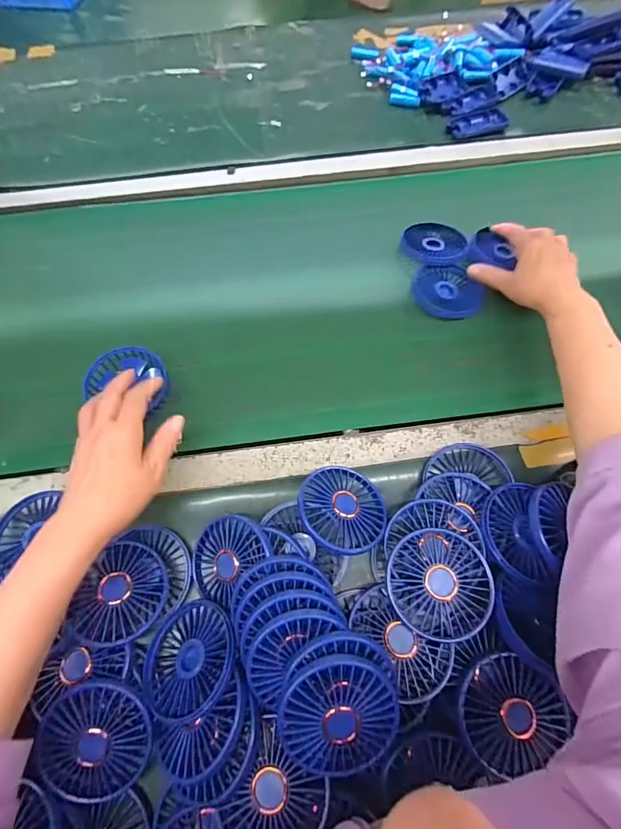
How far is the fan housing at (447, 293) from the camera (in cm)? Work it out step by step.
Edges: (411, 294), (484, 294)
Actual span ≈ 9.6 cm
Span in pixels = 484 - 411 = 73 px
Focal length ≈ 420 px
Distance = focal length × actual span / span in pixels = 420 × 9.6 / 73 = 55.2 cm
